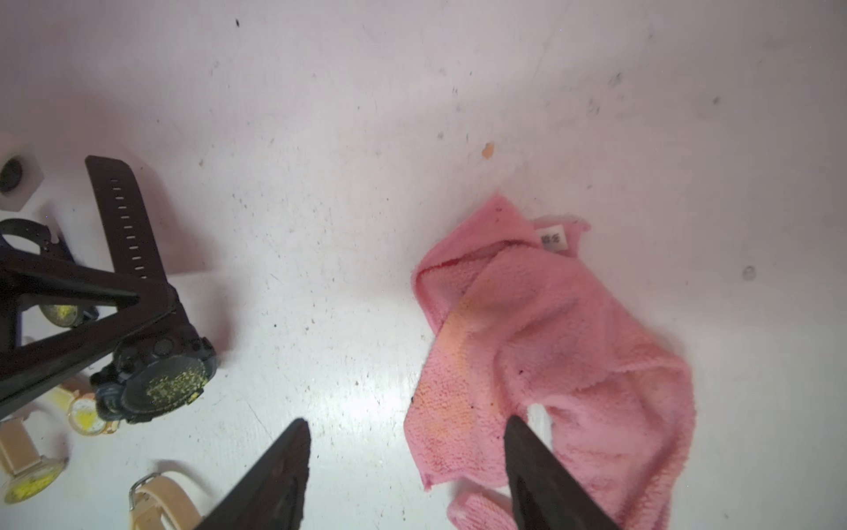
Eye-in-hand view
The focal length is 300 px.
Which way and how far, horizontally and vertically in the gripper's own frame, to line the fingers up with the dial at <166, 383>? left: 137 millimetres, then down: 42 millimetres
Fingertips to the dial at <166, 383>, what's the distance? 155 millimetres
